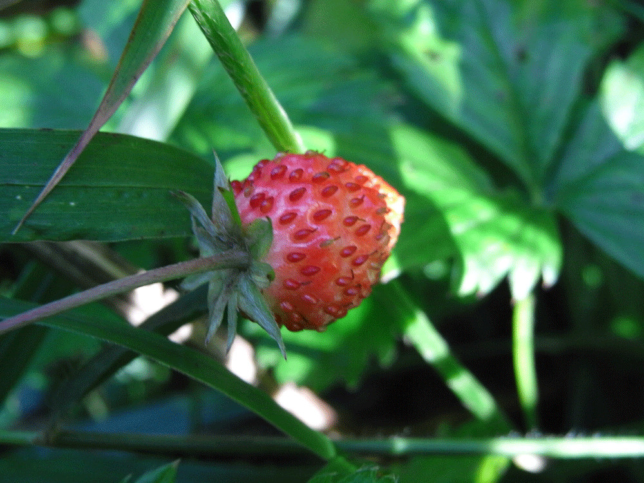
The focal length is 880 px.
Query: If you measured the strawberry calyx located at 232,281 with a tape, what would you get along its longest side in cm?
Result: 1.4cm
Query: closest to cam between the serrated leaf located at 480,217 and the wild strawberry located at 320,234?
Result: the wild strawberry
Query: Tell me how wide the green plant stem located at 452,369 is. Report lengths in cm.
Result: 0.2cm
